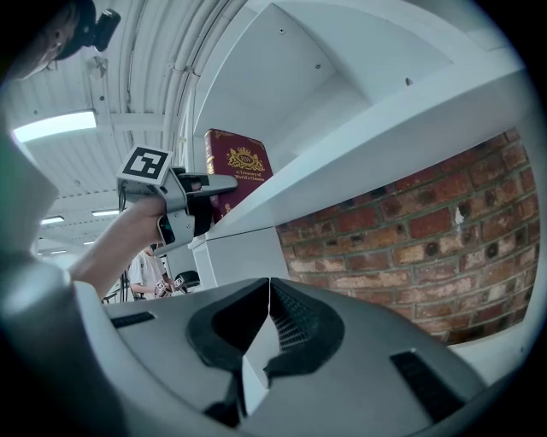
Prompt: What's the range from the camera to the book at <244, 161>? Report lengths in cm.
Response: 28.0 centimetres

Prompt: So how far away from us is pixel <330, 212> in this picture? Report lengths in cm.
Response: 35.9 centimetres

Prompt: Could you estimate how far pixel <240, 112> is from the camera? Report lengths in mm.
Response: 295 millimetres

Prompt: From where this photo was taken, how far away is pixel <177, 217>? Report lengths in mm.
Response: 158 millimetres

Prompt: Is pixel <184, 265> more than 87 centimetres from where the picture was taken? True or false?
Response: true

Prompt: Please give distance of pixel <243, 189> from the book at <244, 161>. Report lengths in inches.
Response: 2.9 inches

